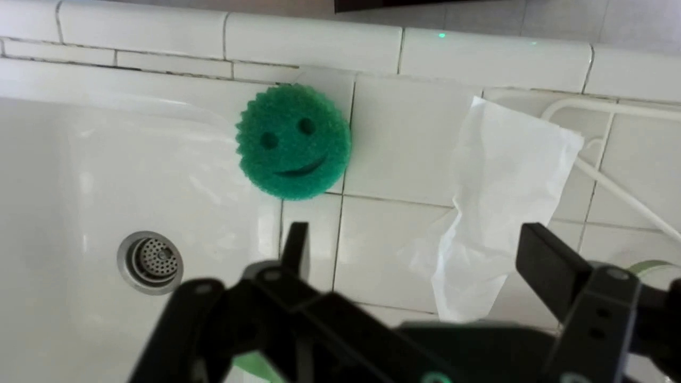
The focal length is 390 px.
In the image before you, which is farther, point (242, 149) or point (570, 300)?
point (242, 149)

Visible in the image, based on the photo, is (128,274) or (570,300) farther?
(128,274)

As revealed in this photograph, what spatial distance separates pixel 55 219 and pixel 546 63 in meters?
0.673

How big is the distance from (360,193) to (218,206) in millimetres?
276

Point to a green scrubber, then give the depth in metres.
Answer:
(293,142), 0.322 metres

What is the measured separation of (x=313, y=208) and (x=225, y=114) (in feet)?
0.392

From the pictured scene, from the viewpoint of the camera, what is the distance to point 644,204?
13.58 inches

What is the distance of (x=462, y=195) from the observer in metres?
0.357

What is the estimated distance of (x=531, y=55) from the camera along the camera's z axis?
326mm

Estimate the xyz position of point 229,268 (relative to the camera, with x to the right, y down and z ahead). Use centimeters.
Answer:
(-17.1, 11.7, 59.5)

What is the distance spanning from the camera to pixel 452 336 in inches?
3.64

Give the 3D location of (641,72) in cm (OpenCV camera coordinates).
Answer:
(24.6, -9.9, 32.1)

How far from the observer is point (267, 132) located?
0.320 metres

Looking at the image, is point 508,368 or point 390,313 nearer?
point 508,368

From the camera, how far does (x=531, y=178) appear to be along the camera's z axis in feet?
1.140

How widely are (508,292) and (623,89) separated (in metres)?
0.204

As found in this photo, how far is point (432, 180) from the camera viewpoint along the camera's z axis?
1.177 feet

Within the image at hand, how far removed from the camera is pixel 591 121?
0.333m
